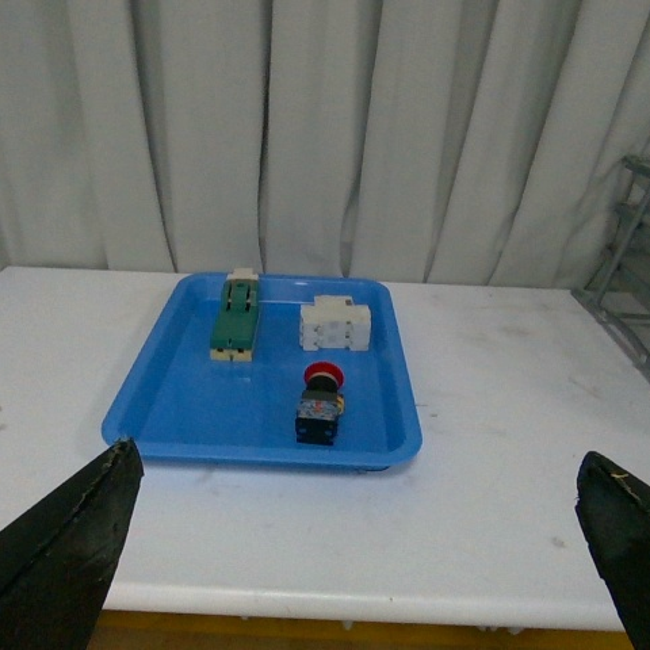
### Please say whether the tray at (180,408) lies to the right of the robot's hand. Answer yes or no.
No.

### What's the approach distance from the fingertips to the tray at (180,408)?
The tray at (180,408): 0.330 metres.

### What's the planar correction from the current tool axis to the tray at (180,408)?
Move the gripper 0.122 metres to the left and 0.248 metres down.

